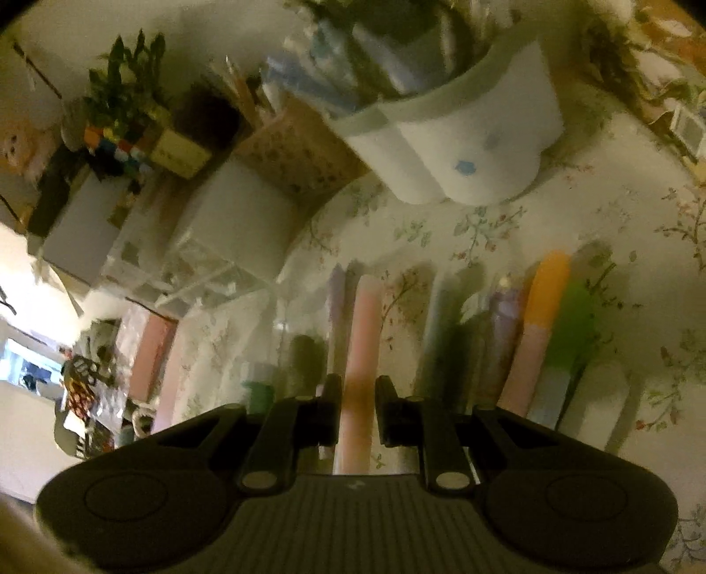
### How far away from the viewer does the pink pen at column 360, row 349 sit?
The pink pen at column 360, row 349 is at a depth of 5.2in.

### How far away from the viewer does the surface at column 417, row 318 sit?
The surface at column 417, row 318 is at a depth of 7.4in.

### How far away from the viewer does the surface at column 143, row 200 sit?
The surface at column 143, row 200 is at a depth of 9.9in.

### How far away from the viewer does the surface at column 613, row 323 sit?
The surface at column 613, row 323 is at a depth of 4.6in.

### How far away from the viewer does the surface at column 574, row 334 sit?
The surface at column 574, row 334 is at a depth of 4.4in.

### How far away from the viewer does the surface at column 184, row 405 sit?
The surface at column 184, row 405 is at a depth of 12.4in.

